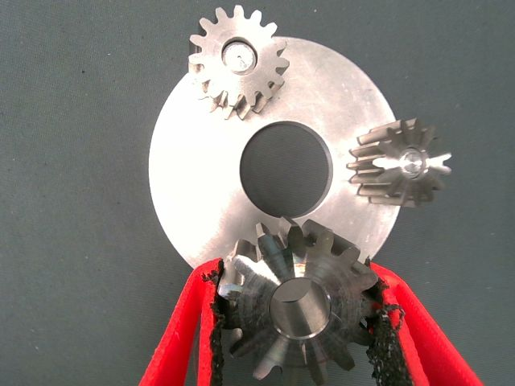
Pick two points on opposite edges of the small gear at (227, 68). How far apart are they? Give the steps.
Physical size ≈ 4.4 cm
Endpoints: (203, 97), (263, 26)
Apparent size = √((263 − 203)² + (97 − 26)²) = 93 px
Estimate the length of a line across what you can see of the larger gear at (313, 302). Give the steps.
Physical size ≈ 3.9 cm
Endpoints: (218, 293), (371, 308)
Apparent size = √((371 − 218)² + (308 − 293)²) = 154 px
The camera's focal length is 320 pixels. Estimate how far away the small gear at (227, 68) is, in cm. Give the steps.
Distance = focal length × physical size / apparent size = 320 × 4.4 / 93 = 15.1 cm
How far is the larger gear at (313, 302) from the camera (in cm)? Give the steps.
Distance = focal length × physical size / apparent size = 320 × 3.9 / 154 = 8.1 cm
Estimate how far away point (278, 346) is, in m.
0.08
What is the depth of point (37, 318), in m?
0.15
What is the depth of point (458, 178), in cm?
19.7
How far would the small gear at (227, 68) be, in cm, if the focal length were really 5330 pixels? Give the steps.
Distance = focal length × physical size / apparent size = 5330 × 4.4 / 93 = 252.2 cm
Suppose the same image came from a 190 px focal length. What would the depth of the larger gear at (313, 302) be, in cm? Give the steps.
Distance = focal length × physical size / apparent size = 190 × 3.9 / 154 = 4.8 cm
